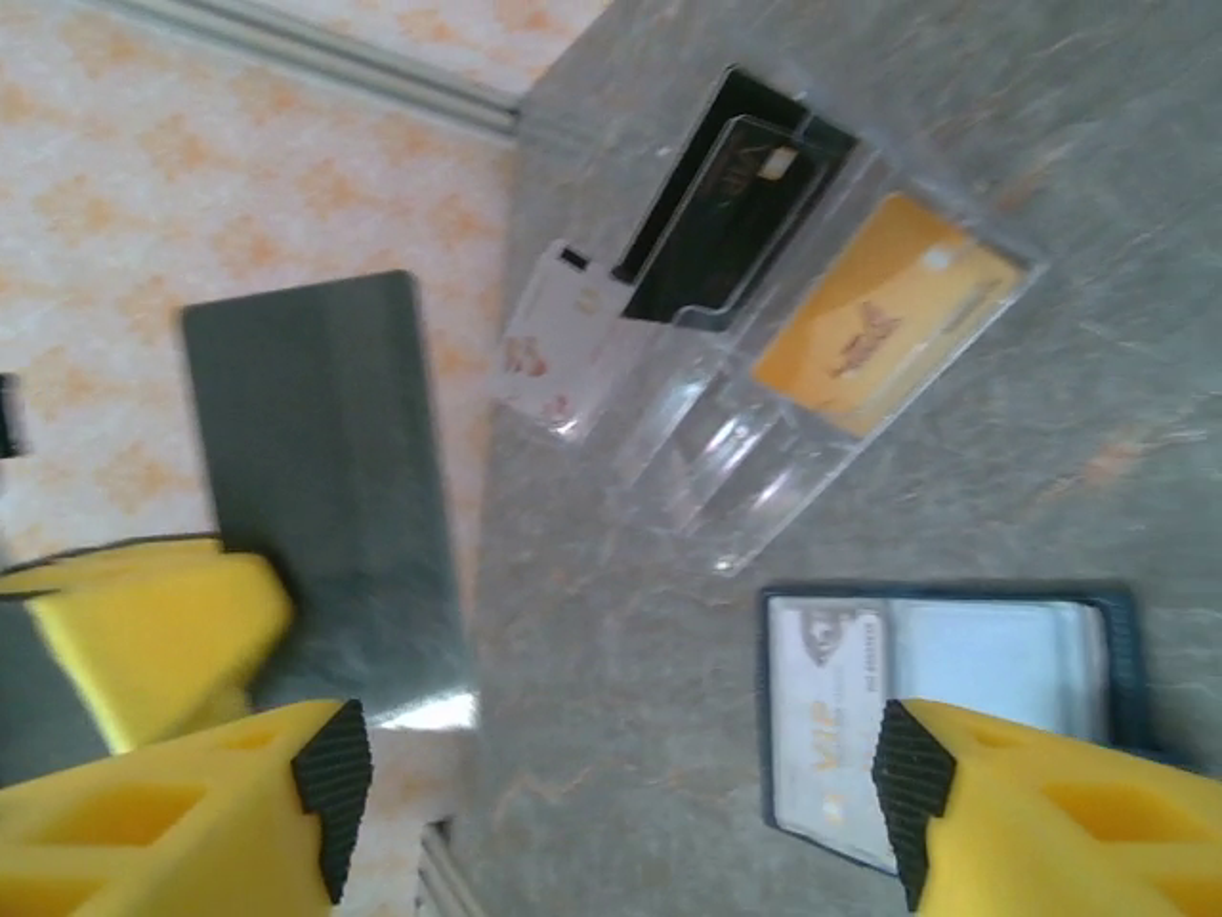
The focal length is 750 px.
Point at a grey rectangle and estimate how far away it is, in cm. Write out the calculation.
Pixel: (316, 486)
Opposite edges: (295, 289), (366, 715)
Span in pixels = √((366 - 295)² + (715 - 289)²) = 432 px
True span ≈ 8.4 cm
Depth = focal length × true span / span in pixels = 750 × 8.4 / 432 = 14.6 cm
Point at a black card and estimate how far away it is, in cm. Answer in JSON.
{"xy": [736, 190], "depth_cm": 25.5}
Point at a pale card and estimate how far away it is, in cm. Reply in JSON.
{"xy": [831, 711], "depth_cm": 29.4}
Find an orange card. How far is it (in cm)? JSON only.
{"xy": [877, 316], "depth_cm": 26.7}
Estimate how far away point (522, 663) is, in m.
0.58
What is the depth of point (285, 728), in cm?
8.0
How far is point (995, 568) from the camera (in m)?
0.25
